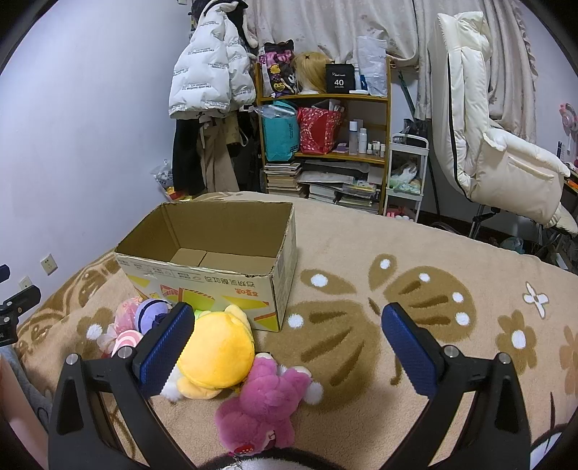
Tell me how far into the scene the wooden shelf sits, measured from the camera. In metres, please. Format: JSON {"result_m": 1.095}
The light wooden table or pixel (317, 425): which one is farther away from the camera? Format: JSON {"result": null}
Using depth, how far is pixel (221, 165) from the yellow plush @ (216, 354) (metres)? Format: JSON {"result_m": 1.217}
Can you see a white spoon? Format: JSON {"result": false}
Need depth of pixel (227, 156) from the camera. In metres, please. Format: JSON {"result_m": 1.198}
